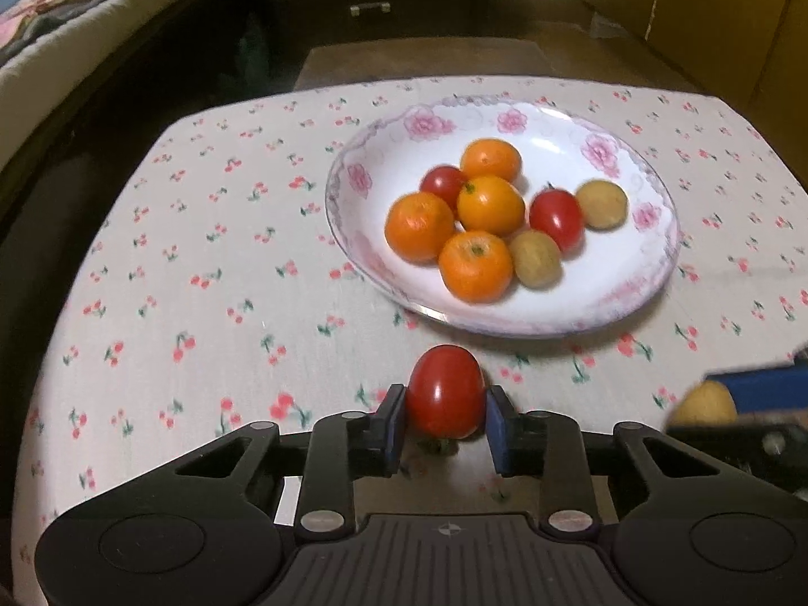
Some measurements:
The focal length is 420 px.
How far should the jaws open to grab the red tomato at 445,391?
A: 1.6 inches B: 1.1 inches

B

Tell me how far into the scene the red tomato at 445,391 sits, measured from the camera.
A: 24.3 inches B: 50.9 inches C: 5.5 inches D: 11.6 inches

C

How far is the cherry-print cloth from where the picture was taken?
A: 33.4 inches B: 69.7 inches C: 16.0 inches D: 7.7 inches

D

